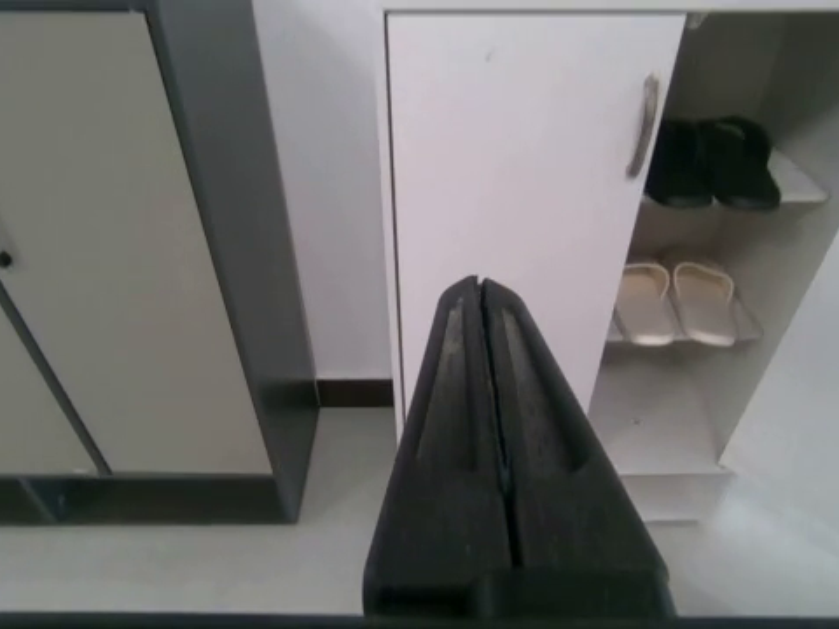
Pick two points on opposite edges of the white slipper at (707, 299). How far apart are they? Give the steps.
Actual size ≈ 8.4 cm
Edge pixels: (674, 302), (734, 298)
Apparent size = sqrt((734 - 674)^2 + (302 - 298)^2) = 60 px
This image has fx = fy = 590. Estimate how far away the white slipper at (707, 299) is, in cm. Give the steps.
Depth = focal length * actual size / apparent size = 590 * 8.4 / 60 = 82.6 cm
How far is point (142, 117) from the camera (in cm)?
50.1
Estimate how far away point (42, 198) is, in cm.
55.4
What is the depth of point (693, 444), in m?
0.87
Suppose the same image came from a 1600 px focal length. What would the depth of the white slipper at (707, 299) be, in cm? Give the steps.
Depth = focal length * actual size / apparent size = 1600 * 8.4 / 60 = 224.0 cm
